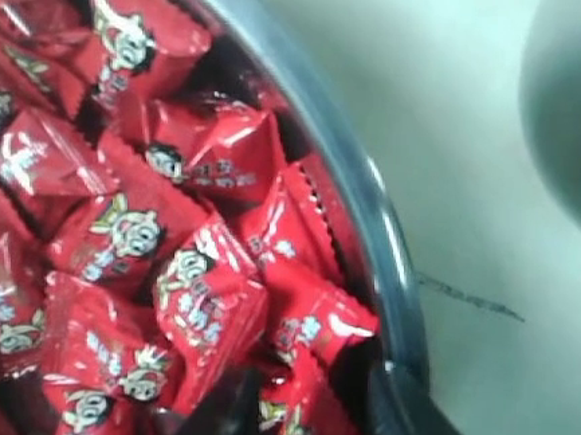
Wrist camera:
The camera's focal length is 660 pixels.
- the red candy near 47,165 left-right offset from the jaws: Left 6.1 centimeters.
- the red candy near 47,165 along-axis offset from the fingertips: 4.7 centimeters.
